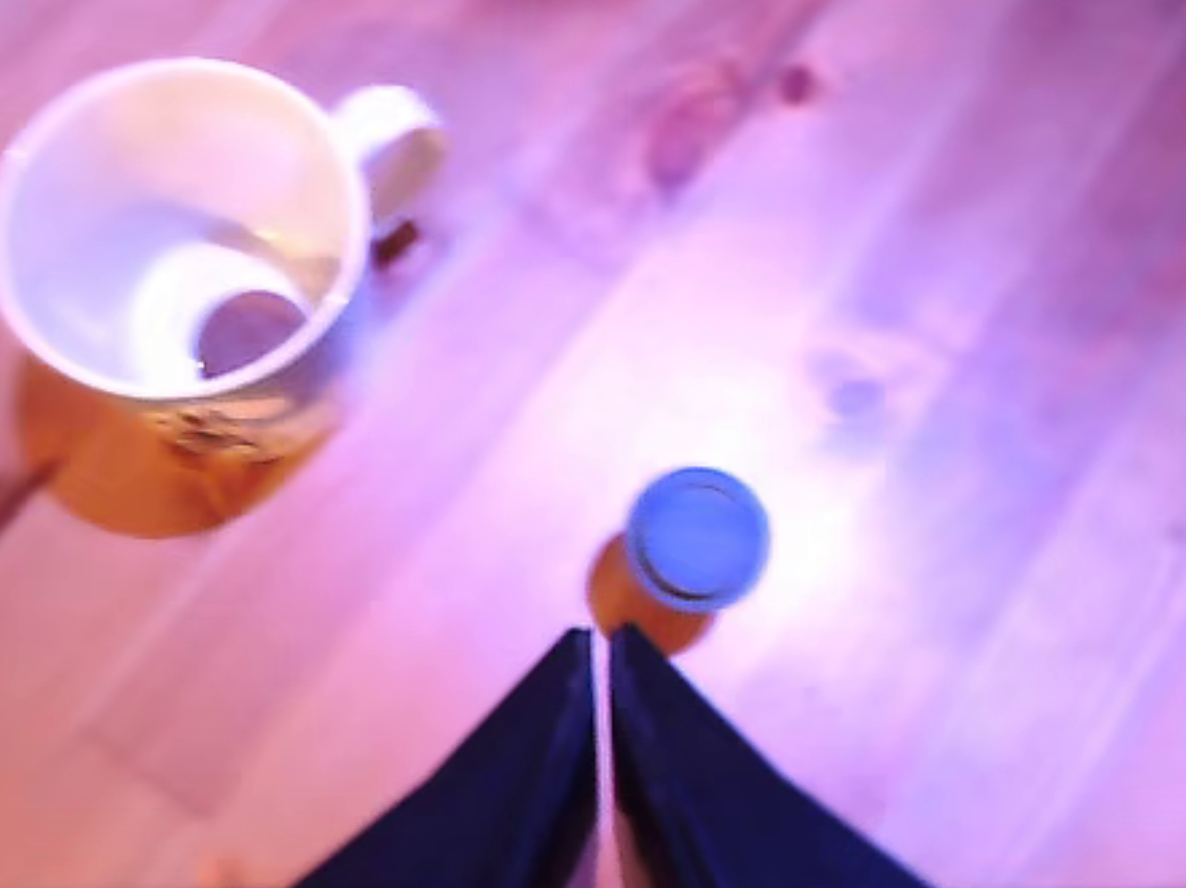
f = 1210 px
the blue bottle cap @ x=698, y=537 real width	1.3 in.
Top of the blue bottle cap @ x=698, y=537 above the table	1.6 in.
